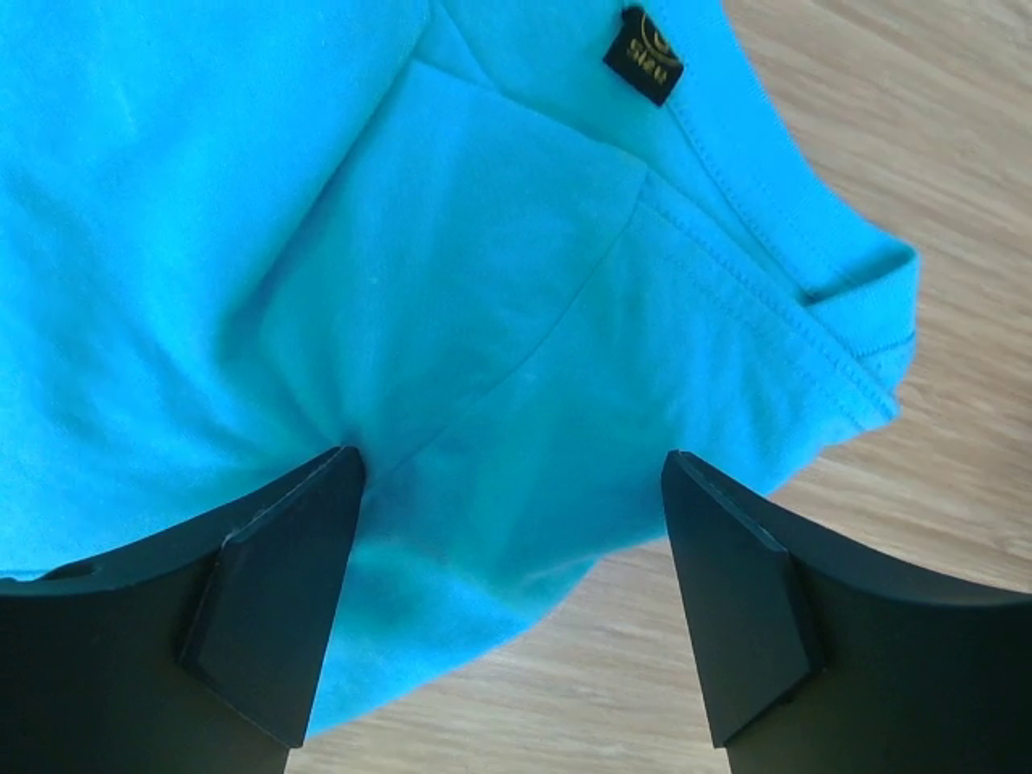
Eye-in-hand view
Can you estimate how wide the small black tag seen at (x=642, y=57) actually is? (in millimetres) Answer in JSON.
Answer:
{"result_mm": 16}
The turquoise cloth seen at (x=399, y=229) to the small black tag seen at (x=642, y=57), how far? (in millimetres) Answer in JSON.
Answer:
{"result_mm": 66}
